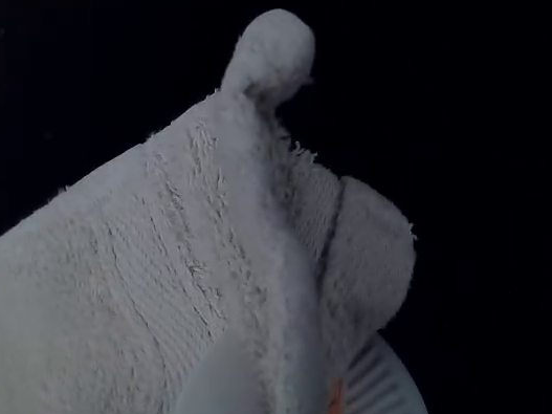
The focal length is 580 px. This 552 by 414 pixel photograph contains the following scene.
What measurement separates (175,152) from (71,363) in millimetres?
78

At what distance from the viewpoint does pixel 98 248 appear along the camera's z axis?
0.567 ft

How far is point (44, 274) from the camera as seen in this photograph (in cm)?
18.1

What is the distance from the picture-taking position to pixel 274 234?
13.9 centimetres

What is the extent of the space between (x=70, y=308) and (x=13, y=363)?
0.137ft

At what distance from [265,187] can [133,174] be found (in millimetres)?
49

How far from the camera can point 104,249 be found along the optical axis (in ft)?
0.563

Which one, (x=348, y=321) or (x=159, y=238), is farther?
(x=159, y=238)

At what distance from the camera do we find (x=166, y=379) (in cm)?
15.9

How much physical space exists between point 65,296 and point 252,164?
82mm

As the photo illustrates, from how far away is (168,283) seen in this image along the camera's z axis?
0.159 metres

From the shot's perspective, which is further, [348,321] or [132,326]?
[132,326]

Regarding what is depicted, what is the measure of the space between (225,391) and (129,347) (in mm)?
52

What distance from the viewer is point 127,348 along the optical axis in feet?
0.539

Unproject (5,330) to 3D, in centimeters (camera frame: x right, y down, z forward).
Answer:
(-10.3, 4.6, 19.1)

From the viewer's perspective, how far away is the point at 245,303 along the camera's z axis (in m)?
0.139

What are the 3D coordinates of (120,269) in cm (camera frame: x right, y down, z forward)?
(-4.7, 1.9, 16.8)

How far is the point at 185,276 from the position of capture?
0.157 metres

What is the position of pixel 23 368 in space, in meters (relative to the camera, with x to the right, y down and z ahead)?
(-0.093, 0.058, 0.185)

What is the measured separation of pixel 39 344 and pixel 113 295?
42 mm
